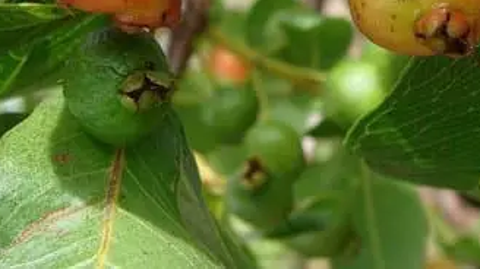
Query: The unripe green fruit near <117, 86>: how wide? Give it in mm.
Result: 16 mm
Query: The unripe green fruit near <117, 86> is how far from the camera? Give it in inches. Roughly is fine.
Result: 11 in
